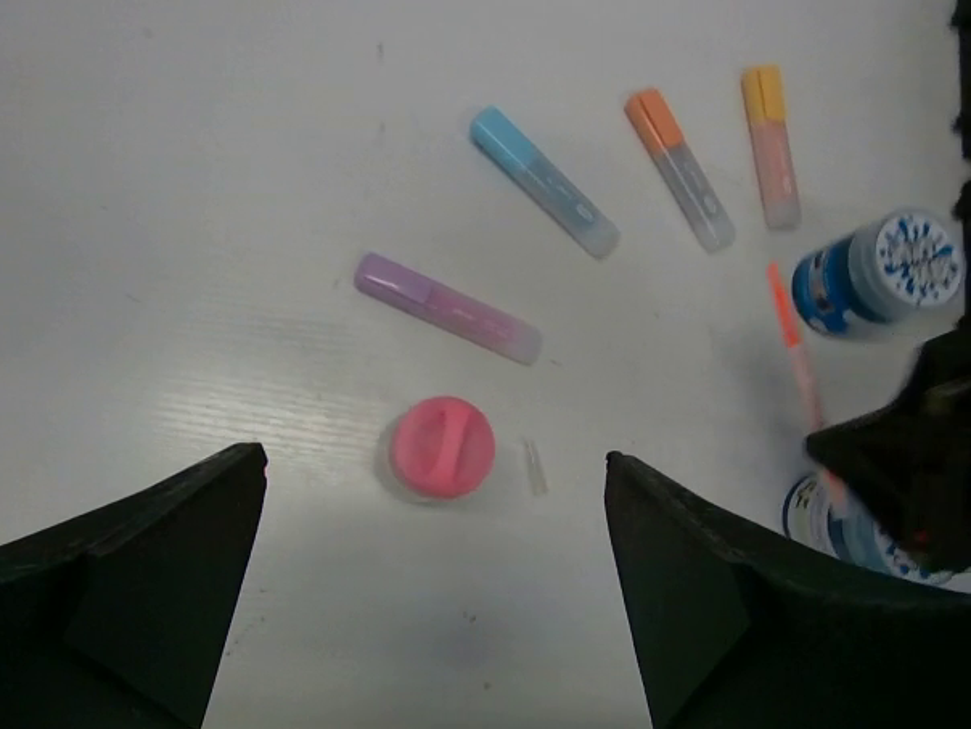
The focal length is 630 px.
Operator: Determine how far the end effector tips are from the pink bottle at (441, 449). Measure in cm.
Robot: 9.7 centimetres in a straight line.
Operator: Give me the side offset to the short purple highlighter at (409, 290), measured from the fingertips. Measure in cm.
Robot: Looks like 2.4 centimetres to the left.
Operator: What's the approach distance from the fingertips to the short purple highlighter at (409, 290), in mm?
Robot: 199 millimetres ahead.
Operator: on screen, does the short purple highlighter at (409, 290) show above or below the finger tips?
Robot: In the image, the short purple highlighter at (409, 290) is above the finger tips.
